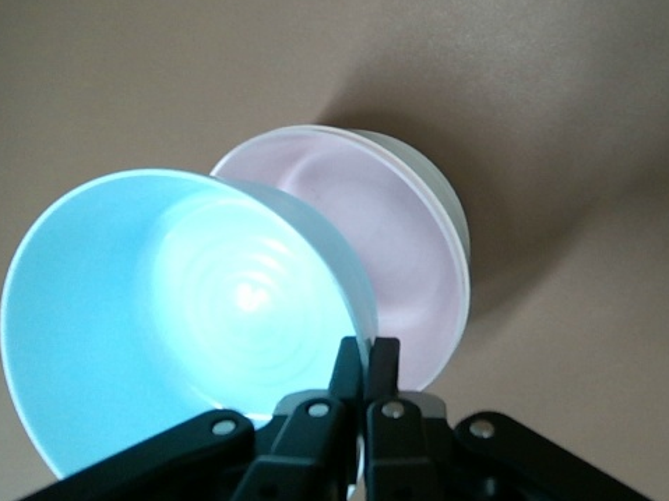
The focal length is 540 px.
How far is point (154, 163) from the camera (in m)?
0.295
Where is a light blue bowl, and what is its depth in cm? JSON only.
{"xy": [168, 296], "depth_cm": 18.9}
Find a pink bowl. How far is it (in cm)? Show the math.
Pixel: (376, 215)
Opposite edges: (286, 127), (465, 327)
Span in the image = √((465 - 286)² + (327 - 127)²) = 268 px
Actual span ≈ 11.4 cm
Distance = focal length × actual span / span in the image = 540 × 11.4 / 268 = 23.0 cm
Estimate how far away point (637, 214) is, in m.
0.214
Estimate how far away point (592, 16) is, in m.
0.201
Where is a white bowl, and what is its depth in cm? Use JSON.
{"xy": [444, 193], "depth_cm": 22.6}
